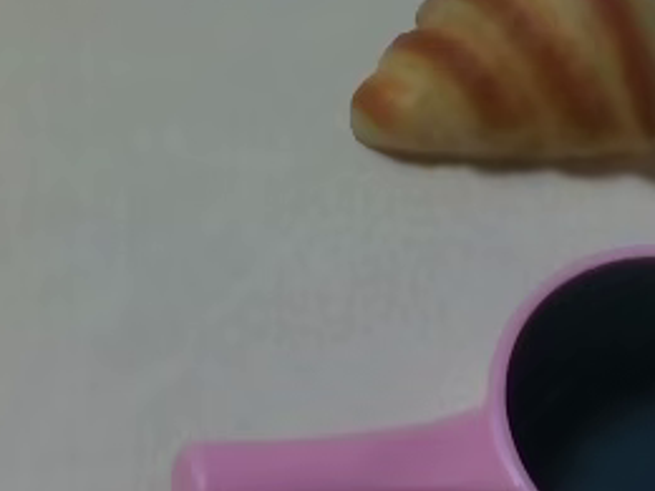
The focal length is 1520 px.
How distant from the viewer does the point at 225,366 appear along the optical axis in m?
0.390

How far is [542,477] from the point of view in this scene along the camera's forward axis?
14.52 inches

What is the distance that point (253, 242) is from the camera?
41.1 cm

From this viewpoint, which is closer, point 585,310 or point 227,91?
point 585,310

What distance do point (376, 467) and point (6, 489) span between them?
104mm

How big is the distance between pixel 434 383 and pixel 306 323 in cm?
3.7

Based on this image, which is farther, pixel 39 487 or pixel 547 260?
pixel 547 260

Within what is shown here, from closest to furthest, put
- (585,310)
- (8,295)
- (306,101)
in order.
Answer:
(585,310)
(8,295)
(306,101)

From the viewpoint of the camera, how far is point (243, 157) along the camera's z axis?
1.401ft

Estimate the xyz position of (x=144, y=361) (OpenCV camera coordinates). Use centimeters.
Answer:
(-4.7, 2.9, 39.0)

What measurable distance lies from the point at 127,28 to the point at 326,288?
108 millimetres

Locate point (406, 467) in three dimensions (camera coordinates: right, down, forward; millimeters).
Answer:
(16, 45, 316)

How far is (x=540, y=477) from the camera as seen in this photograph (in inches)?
14.51

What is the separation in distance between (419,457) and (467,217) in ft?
0.370

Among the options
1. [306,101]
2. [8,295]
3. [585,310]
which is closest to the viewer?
[585,310]

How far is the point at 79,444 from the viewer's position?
37.6 centimetres

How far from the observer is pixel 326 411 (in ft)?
1.258

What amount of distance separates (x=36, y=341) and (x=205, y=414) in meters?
0.049

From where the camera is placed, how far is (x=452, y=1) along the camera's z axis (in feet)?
1.360

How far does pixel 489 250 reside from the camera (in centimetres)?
41.2

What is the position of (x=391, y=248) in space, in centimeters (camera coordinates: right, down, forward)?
(1.7, 0.1, 41.1)

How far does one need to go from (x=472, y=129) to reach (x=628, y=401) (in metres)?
0.083
